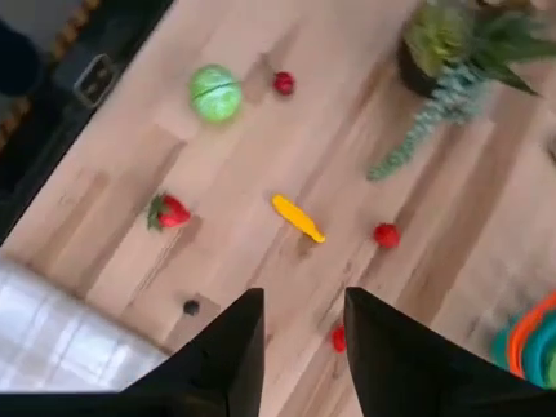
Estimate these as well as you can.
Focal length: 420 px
In image coordinates, the gripper lies on the following side of the small dark ball: right.
Vertical direction in the photo, the small dark ball to the strawberry at x=168, y=214: up.
Direction to move the gripper sideways, toward the strawberry at x=168, y=214: left.
